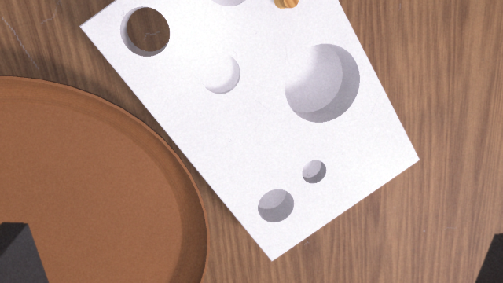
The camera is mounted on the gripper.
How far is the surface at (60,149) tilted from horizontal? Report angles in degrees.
0 deg
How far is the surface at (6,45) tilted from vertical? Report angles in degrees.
90 deg
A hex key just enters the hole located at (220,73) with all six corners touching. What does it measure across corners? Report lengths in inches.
0.7 in
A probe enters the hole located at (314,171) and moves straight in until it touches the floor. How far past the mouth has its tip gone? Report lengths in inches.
0.3 in
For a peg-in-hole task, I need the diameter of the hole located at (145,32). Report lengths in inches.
0.8 in
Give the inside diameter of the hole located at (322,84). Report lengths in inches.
1.5 in
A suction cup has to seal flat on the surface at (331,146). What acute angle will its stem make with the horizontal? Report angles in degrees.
90 deg
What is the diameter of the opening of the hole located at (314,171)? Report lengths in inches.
0.5 in
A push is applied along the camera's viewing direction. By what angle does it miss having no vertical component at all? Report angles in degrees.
68 deg
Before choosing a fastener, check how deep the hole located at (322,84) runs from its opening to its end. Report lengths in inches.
0.8 in
